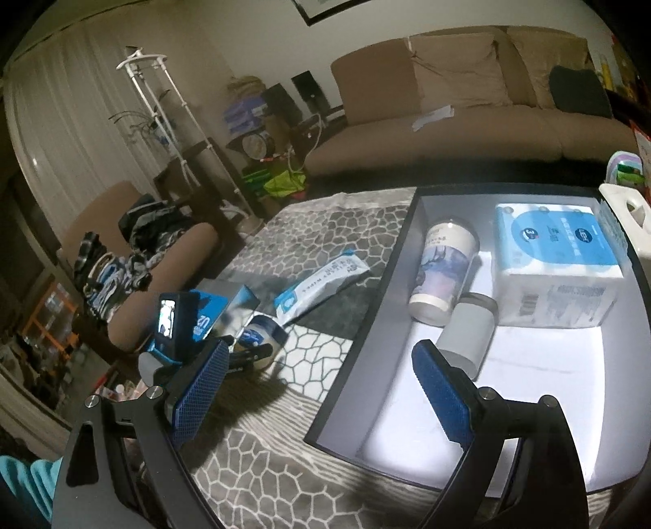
Measured from the camera, the farther of point (356, 156) and point (341, 208) is point (356, 156).
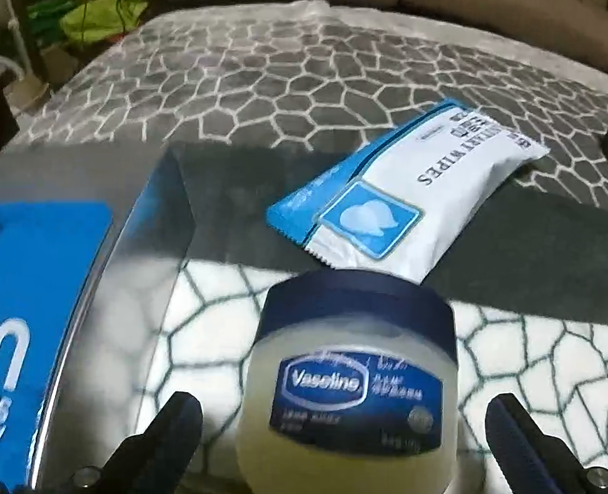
Measured from the camera, the farther of point (87, 7) and point (585, 190) is point (87, 7).
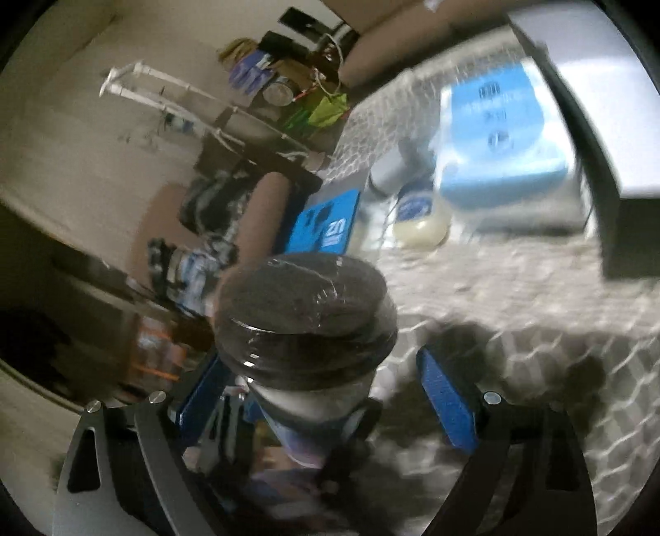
Measured from the camera, the farther of point (141, 250) and point (147, 96) is point (141, 250).
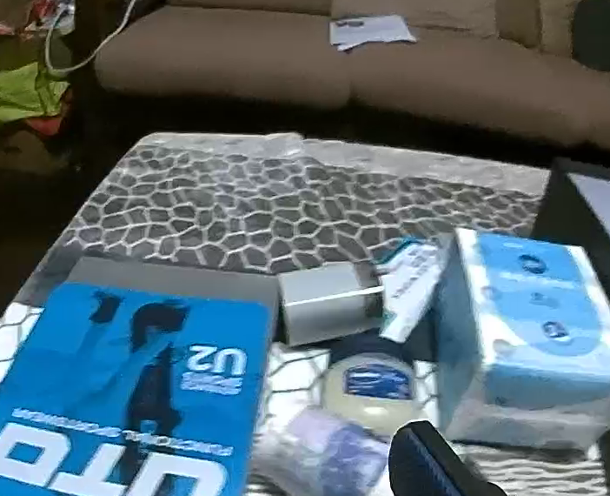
Measured from the camera, the farther of point (190, 244) and point (395, 108) is point (395, 108).
